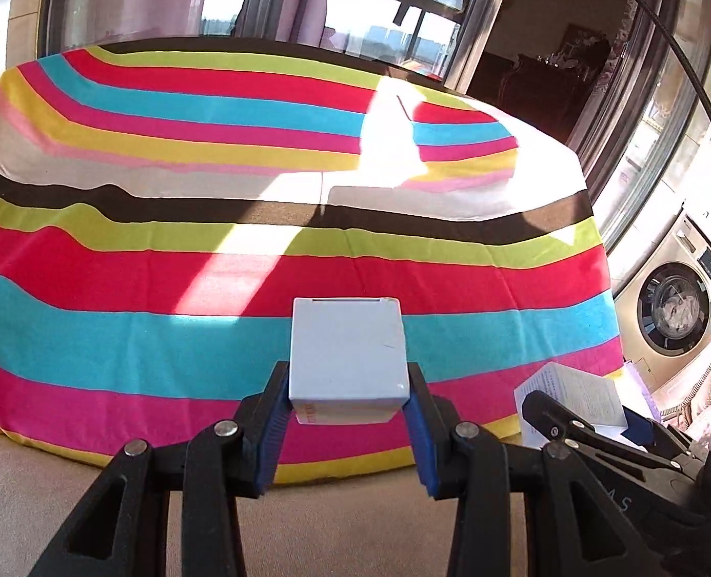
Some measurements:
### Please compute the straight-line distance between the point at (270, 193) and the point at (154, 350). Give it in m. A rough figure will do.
0.21 m.

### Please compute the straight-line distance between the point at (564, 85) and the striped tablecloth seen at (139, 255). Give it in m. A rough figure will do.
2.60 m.

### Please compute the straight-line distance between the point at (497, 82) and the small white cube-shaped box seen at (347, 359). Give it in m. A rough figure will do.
3.00 m.

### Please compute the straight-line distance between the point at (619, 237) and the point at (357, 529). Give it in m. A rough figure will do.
1.72 m.

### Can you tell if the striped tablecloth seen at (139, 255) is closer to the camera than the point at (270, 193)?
Yes.

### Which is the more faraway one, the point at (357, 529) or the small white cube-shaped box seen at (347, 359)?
The point at (357, 529).

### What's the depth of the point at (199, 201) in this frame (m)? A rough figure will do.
0.29 m.

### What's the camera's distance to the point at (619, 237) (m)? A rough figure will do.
1.16 m.

